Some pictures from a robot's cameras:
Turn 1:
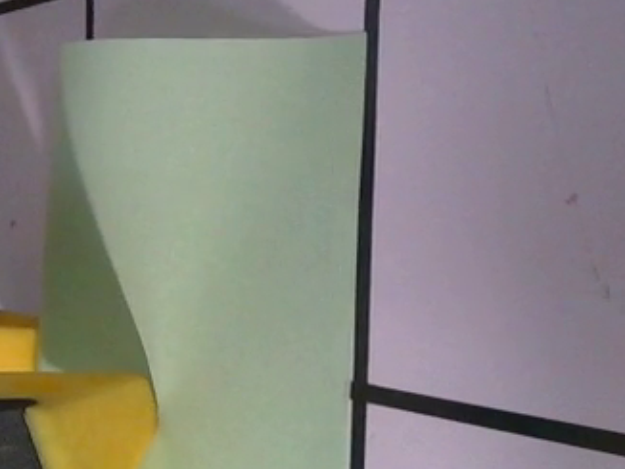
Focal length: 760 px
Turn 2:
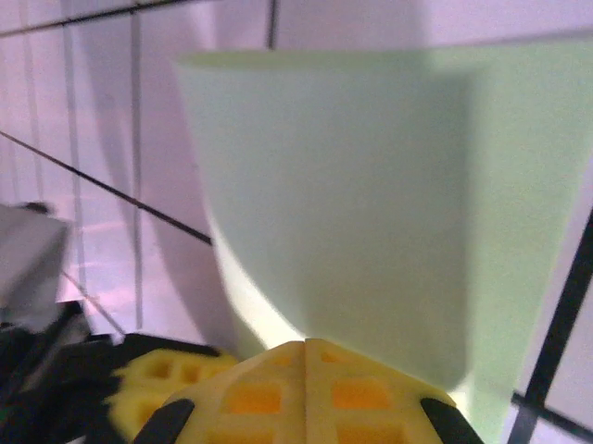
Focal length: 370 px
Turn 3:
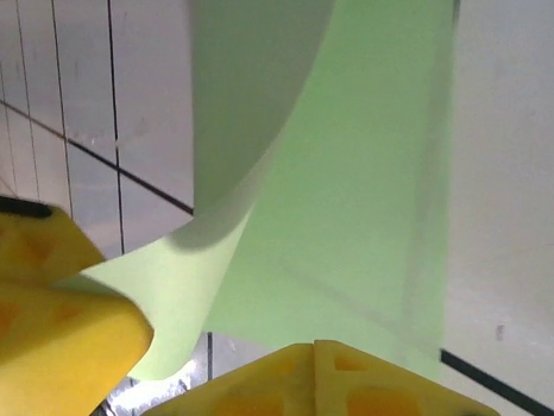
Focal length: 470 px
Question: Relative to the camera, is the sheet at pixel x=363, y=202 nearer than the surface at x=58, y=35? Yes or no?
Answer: Yes.

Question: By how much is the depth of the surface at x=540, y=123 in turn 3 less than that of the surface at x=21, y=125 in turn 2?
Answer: 26.9 centimeters.

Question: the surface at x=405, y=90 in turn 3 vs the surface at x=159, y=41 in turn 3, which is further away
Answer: The surface at x=159, y=41 in turn 3.

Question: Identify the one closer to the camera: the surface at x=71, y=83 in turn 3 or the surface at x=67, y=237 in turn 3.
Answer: The surface at x=67, y=237 in turn 3.

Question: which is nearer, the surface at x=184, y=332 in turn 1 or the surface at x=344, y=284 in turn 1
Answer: The surface at x=344, y=284 in turn 1.

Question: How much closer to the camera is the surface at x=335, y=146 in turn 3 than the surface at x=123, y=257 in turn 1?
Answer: 7.7 centimeters.

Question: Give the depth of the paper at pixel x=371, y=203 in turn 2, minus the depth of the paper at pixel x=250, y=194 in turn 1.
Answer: -7.3 centimeters.

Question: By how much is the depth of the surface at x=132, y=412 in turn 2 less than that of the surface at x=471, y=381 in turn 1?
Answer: 2.1 centimeters.

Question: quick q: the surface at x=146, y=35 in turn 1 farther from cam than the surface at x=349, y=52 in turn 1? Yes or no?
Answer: Yes.

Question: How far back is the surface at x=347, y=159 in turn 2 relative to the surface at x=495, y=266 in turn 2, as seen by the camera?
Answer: 2.3 centimeters.

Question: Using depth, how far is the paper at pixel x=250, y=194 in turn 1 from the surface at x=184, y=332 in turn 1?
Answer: 4.2 centimeters.

